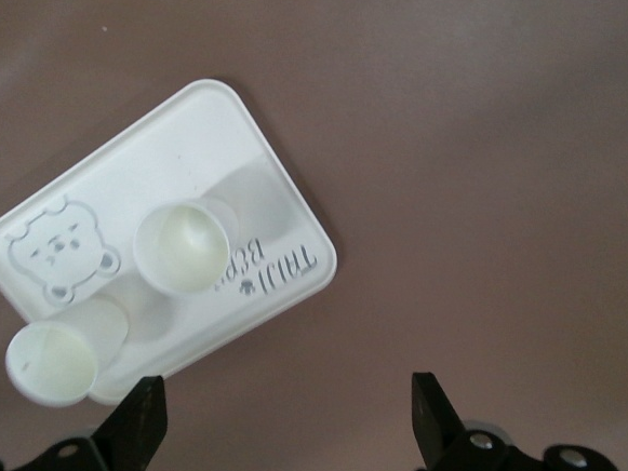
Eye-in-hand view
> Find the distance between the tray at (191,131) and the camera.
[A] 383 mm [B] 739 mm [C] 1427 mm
[A] 383 mm
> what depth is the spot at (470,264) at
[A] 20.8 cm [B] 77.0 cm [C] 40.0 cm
[C] 40.0 cm
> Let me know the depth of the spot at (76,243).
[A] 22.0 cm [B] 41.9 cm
[B] 41.9 cm
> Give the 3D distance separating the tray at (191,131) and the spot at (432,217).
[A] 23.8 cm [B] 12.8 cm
[A] 23.8 cm
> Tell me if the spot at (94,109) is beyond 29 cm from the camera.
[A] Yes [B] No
[A] Yes
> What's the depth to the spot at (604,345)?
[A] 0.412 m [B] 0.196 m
[A] 0.412 m
